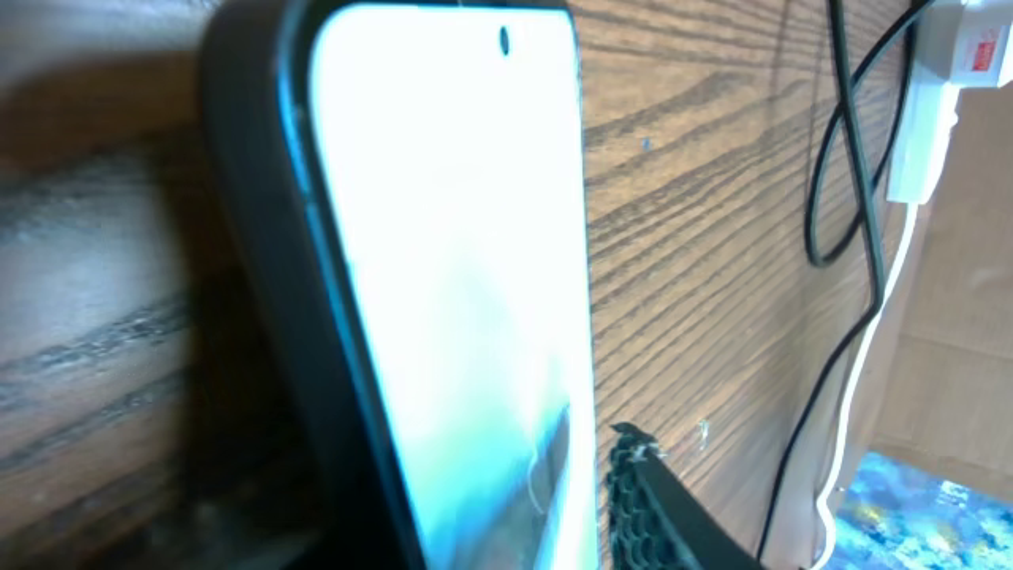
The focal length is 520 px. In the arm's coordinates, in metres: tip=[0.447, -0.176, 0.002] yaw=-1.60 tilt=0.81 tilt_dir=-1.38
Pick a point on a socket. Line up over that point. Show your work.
Socket: at (974, 38)
Spot straight below the gripper: (458, 440)
Error right in the image: about 0.366 m
Error up in the image: about 0.114 m
Image right, in the arm's axes = (cos(yaw), sin(yaw)) = (cos(-1.60), sin(-1.60)) = (-0.029, -1.000)
Image up, in the arm's axes = (-sin(yaw), cos(yaw)) = (1.000, -0.029)
Move = error right * image right + error up * image up = 0.366 * (-0.029, -1.000) + 0.114 * (1.000, -0.029) = (0.103, -0.369) m
Target = tip + move = (0.447, -0.176) + (0.103, -0.369) = (0.550, -0.545) m
Length of the move = sqrt(0.103^2 + (-0.369)^2) = 0.383 m
Lined up before moving (within 0.02 m)? 0.383 >= 0.02, so no
